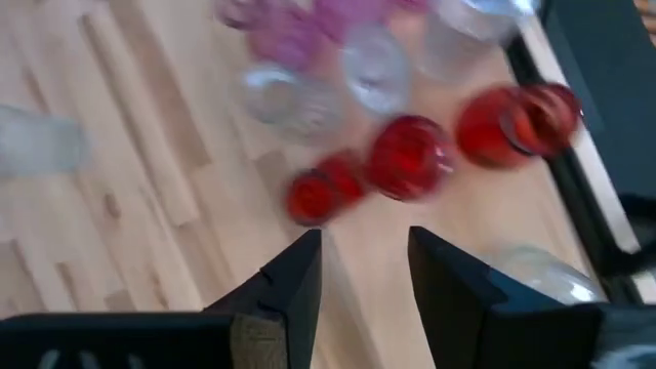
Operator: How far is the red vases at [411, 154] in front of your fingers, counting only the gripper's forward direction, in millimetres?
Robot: 80 millimetres
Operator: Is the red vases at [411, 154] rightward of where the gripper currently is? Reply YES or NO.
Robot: YES
